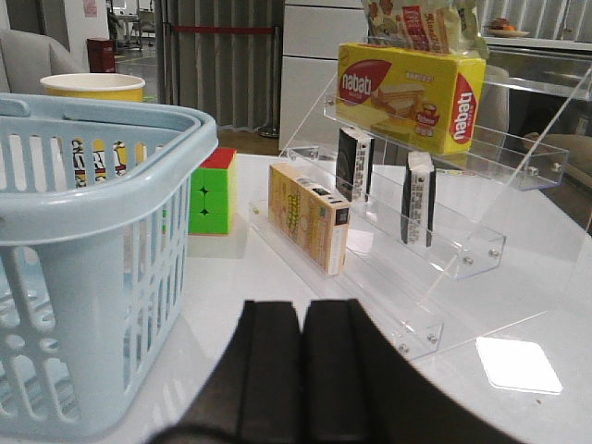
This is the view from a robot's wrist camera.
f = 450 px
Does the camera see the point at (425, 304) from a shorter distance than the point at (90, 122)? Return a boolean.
False
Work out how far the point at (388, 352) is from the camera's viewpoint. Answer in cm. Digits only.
8.8
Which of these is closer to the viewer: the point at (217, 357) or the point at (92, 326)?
point at (92, 326)
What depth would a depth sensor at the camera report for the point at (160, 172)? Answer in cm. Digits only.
24.7
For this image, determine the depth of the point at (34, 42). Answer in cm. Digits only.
157.3
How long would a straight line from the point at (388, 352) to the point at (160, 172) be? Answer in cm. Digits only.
18.9
